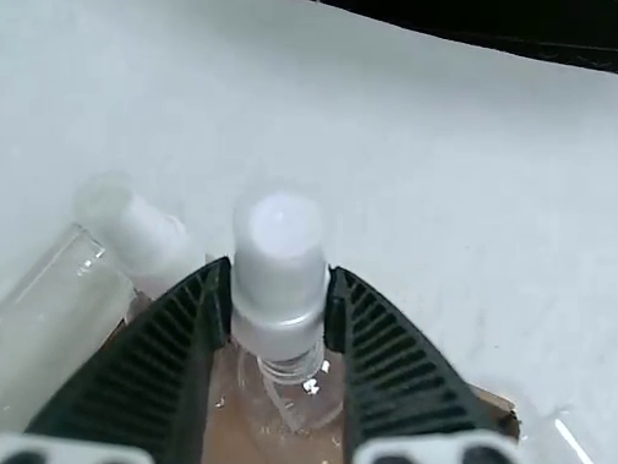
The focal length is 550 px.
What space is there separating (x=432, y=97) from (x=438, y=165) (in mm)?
69

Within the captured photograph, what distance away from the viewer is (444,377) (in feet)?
0.320

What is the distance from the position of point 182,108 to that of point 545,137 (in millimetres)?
253

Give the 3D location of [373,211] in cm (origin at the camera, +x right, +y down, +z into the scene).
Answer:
(4.0, -1.3, 34.0)

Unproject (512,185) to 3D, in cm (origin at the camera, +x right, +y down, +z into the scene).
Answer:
(13.0, -3.0, 35.6)

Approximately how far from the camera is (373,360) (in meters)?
0.104

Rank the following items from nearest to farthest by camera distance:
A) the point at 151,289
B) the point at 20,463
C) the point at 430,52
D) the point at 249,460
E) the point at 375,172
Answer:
the point at 20,463 → the point at 151,289 → the point at 249,460 → the point at 375,172 → the point at 430,52

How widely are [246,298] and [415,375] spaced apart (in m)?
0.050

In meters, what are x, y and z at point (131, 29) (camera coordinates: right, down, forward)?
(-0.146, -0.166, 0.446)

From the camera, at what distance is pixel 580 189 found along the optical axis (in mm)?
355

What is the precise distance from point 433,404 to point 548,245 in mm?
266

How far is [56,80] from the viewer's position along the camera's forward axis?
40.6cm

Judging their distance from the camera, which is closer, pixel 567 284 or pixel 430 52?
pixel 567 284

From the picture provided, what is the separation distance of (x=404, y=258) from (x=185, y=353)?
22.8 centimetres

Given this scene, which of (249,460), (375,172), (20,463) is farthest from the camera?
(375,172)

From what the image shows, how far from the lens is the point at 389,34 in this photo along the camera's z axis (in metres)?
0.449

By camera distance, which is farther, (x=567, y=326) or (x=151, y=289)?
(x=567, y=326)

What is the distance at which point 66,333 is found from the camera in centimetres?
28.5

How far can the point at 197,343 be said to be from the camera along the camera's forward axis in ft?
0.361

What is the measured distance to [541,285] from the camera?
0.312 meters

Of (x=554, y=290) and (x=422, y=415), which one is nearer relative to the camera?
(x=422, y=415)

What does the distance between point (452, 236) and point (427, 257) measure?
2.2 cm

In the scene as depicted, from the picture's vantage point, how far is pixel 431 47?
0.440 metres
